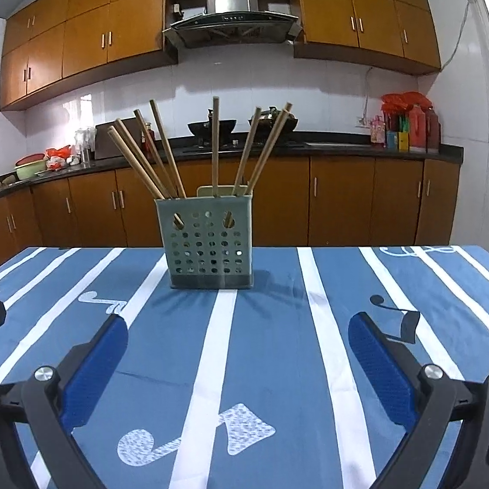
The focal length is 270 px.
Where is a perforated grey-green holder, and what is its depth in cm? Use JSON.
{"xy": [207, 254], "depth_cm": 37.8}
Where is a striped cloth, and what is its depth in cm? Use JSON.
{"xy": [238, 404], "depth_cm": 21.2}
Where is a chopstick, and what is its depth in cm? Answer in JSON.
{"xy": [279, 124], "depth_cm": 27.7}
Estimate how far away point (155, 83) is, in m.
1.725
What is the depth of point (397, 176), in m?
1.407
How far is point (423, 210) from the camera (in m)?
1.472
